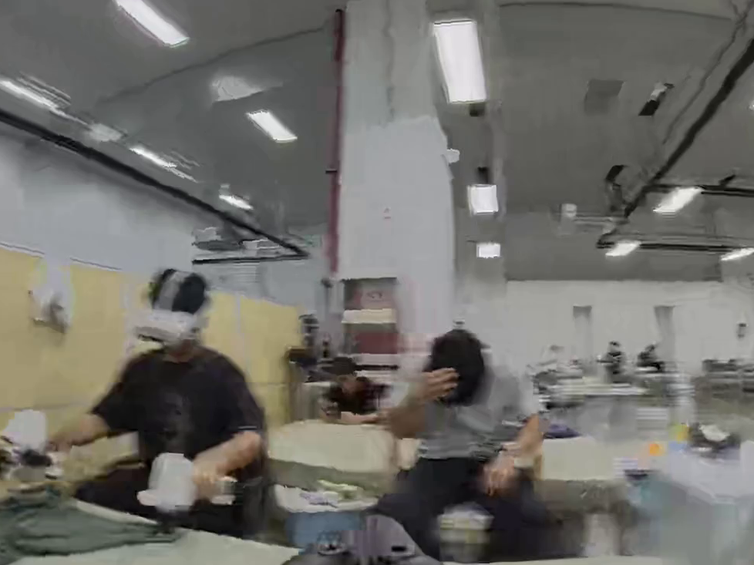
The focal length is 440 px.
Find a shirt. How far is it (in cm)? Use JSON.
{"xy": [471, 429], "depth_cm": 152.6}
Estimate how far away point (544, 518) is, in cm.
120.2
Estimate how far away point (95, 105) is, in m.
6.335
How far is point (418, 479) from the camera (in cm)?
142.9
